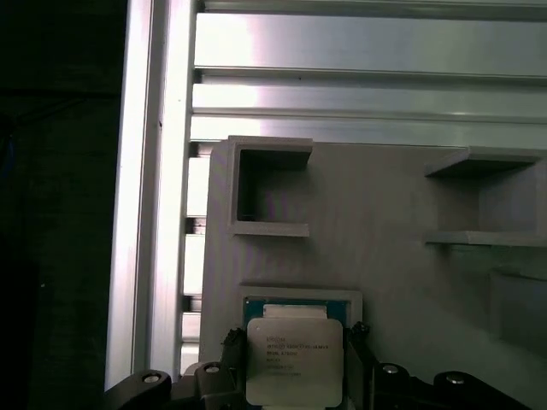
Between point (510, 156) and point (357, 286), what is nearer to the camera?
point (510, 156)

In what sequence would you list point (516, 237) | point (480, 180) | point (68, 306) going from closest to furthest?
point (516, 237), point (480, 180), point (68, 306)

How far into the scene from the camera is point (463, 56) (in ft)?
0.592

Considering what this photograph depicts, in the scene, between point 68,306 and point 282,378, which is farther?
point 68,306

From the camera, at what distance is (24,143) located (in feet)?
3.390

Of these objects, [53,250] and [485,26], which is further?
[53,250]

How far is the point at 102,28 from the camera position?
104.2 cm

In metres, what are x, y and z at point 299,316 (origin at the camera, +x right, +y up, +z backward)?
(0.012, -0.048, -0.151)

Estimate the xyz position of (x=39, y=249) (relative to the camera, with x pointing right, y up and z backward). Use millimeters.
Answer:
(-706, -122, -1017)

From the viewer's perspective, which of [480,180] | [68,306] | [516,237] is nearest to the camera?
[516,237]

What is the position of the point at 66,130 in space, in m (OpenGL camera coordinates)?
(-0.633, 0.244, -1.030)

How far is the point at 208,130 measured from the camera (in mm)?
180

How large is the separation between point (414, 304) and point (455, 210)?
0.169 feet

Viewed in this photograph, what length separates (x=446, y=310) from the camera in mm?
166

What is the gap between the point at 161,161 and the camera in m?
0.180

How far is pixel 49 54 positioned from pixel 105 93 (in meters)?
0.223

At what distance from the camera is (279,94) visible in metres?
0.181

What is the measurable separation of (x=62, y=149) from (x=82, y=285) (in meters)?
0.421

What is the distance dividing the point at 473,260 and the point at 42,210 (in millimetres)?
1174

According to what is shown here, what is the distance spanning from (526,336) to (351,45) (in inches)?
6.49

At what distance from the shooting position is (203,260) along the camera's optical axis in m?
0.175

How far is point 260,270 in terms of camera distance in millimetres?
170

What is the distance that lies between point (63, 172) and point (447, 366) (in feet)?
3.746
